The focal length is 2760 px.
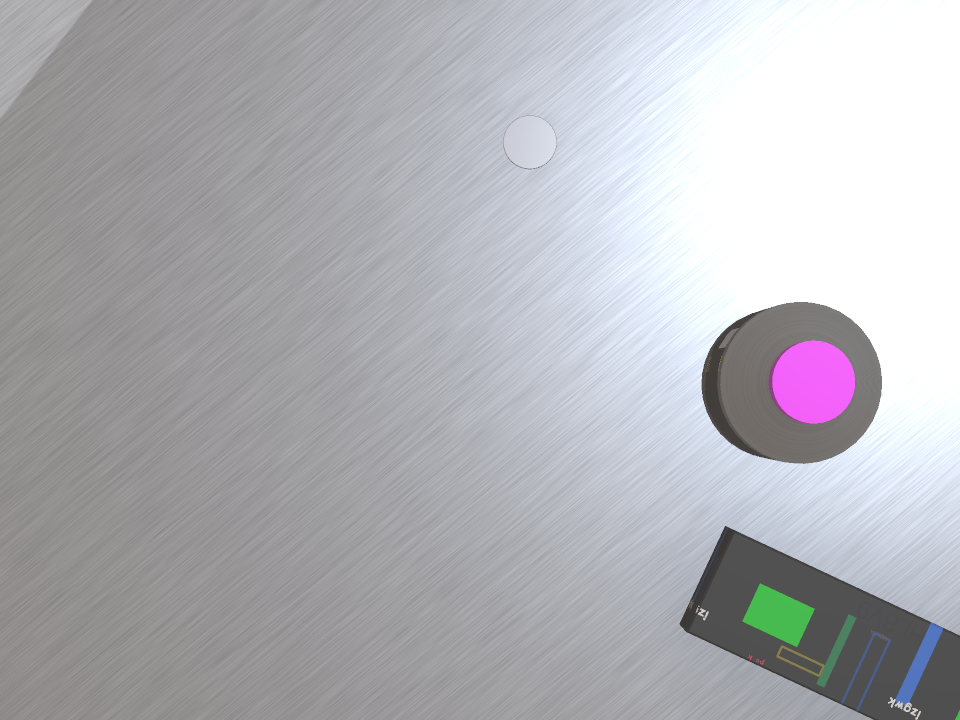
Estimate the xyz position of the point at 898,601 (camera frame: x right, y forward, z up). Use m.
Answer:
(0.170, 1.123, -0.098)

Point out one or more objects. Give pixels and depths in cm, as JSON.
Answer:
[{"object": "coin", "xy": [529, 142], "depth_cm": 112.4}]

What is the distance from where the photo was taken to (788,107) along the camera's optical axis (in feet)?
3.695

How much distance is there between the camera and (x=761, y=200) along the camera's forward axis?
1126mm

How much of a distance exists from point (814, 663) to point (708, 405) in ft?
0.363

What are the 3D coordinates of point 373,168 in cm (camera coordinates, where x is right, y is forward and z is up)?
(-4.3, 112.6, 7.8)

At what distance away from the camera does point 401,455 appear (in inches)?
44.26

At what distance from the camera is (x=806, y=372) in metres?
0.997

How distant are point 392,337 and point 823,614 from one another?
207 mm

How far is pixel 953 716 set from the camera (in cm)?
108.3

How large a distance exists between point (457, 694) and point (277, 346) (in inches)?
6.28

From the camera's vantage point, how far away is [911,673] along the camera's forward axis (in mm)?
1083

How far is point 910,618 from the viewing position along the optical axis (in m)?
1.083

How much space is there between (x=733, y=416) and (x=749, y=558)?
0.251 ft

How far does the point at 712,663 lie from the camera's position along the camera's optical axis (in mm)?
1123
